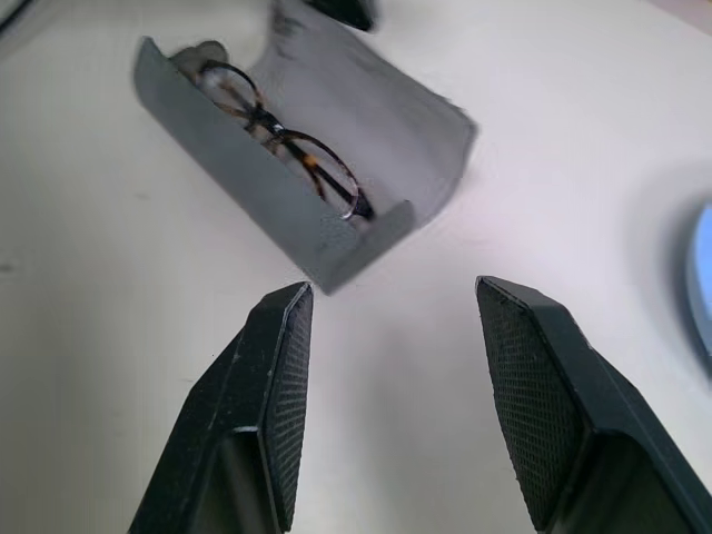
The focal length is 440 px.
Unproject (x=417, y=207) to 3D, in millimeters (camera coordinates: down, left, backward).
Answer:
(-30, -34, -223)

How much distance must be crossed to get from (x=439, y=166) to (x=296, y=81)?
0.099 m

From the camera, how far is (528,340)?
73 millimetres

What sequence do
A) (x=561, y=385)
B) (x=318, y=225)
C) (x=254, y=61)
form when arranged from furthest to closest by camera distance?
(x=254, y=61) → (x=318, y=225) → (x=561, y=385)

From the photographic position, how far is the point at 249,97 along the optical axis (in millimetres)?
250

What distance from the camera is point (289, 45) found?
0.258 meters

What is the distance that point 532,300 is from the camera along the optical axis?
79 mm

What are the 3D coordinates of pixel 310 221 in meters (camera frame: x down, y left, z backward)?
(-0.019, 0.017, -0.187)

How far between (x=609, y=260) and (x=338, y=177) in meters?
0.141

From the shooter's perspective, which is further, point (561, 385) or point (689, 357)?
point (689, 357)

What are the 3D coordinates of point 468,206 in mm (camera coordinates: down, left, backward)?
(-31, -61, -227)

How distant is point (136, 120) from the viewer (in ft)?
0.780

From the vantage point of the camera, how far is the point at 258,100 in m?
0.251

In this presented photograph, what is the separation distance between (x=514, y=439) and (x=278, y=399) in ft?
0.144

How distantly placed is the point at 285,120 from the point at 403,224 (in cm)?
9.3

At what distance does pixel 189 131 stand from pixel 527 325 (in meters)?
0.187

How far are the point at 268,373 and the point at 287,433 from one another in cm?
1.2

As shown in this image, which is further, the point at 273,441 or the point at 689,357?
the point at 689,357

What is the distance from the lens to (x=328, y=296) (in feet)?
0.620

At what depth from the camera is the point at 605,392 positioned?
61mm

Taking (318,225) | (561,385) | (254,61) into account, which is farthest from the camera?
(254,61)

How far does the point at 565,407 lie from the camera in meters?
0.062

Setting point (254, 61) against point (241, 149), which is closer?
point (241, 149)
